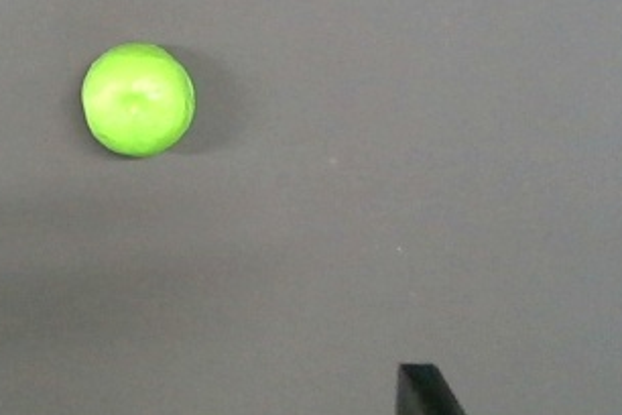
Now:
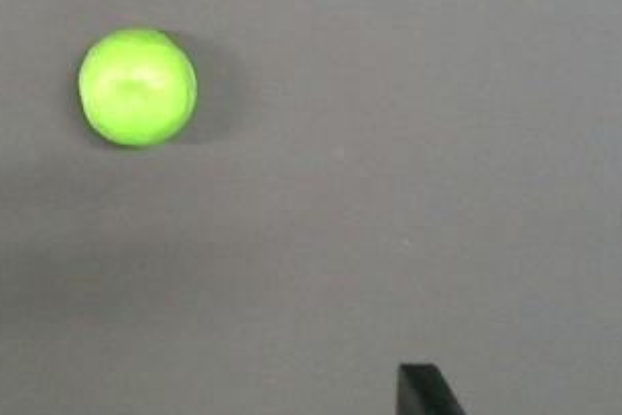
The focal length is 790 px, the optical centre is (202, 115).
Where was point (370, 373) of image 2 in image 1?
[369, 377]
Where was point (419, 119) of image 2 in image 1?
[409, 128]
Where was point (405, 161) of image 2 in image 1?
[396, 169]
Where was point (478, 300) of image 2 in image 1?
[469, 304]
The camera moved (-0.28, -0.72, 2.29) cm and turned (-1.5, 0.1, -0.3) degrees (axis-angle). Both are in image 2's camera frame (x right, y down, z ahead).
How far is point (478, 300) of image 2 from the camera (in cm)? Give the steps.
Match in image 1: (469, 304)
Lens distortion: small
Corrected for the turn = (469, 304) rotated by (1.5, -0.1, 0.3) degrees = (465, 284)
Disparity in y = 284 - 300 = -16 px
Pixels from centre = 284 - 115 = 169 px
Depth = (focal length * move down - pixels from centre * move ahead) / disparity = (790 * (-0.72) - 169 * 2.29) / (-16) = (-568.8 - 387.01) / (-16) = -955.81 / (-16) = 59.7 cm
